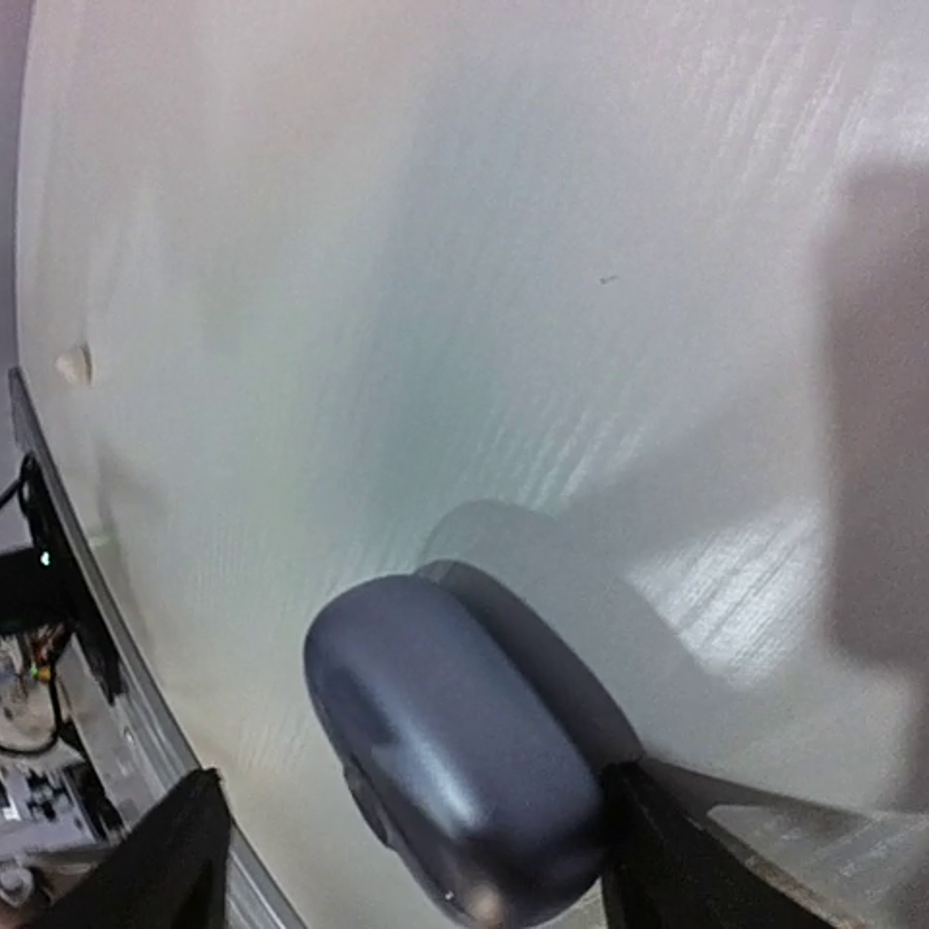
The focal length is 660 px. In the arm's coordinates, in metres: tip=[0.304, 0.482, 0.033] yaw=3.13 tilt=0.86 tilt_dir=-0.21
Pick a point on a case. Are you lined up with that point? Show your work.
Case: at (451, 748)
Where the gripper would land if it went straight down: (413, 802)
Gap right in the picture ≈ 0.009 m
Gap up in the picture ≈ 0.019 m
Picture right, in the arm's axes = (cos(yaw), sin(yaw)) = (cos(3.13), sin(3.13)) = (-1.000, 0.012)
Picture up, in the arm's axes = (-sin(yaw), cos(yaw)) = (-0.012, -1.000)
Move = gap right × picture right + gap up × picture up = 0.009 × (-1.000, 0.012) + 0.019 × (-0.012, -1.000) = (-0.009, -0.019) m
Goal = tip + move = (0.304, 0.482) + (-0.009, -0.019) = (0.295, 0.463) m
Length of the move = √((-0.009)² + (-0.019)²) = 0.021 m
Lined up (within 0.02 m)? 0.021 ≥ 0.02, so no
